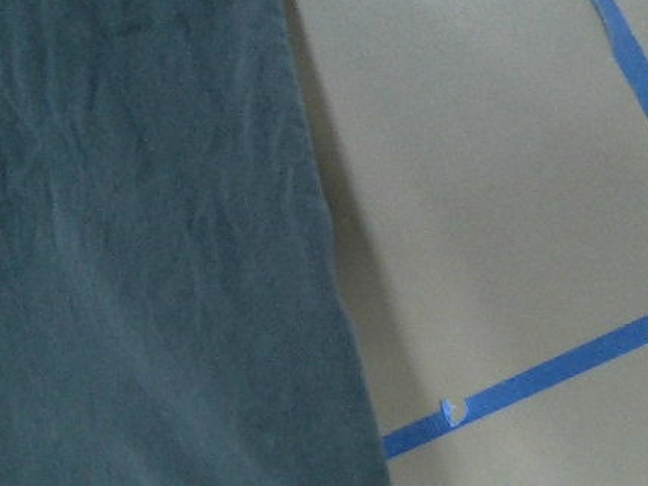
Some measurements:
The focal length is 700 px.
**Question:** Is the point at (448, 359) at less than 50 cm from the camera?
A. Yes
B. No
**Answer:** A

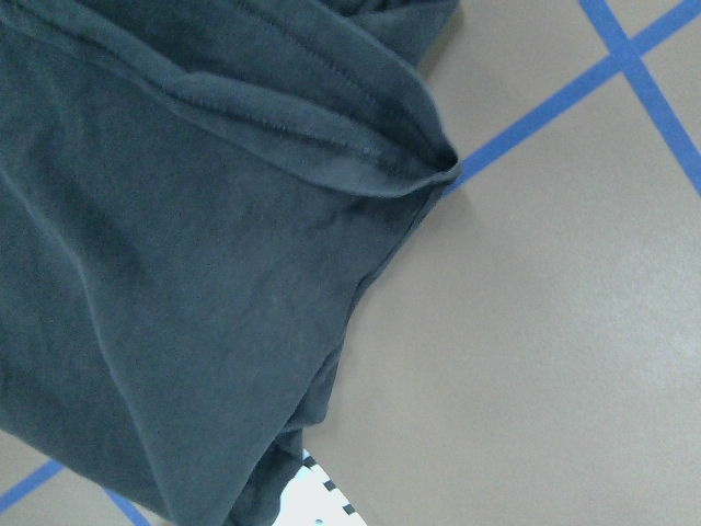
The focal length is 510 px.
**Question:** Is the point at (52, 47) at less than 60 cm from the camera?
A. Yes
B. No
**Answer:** A

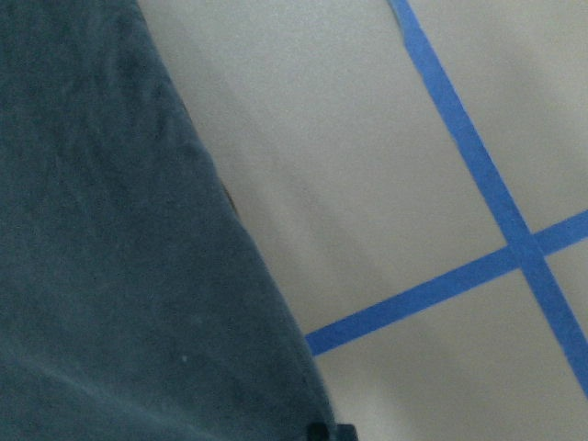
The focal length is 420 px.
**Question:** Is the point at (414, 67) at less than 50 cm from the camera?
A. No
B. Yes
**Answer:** B

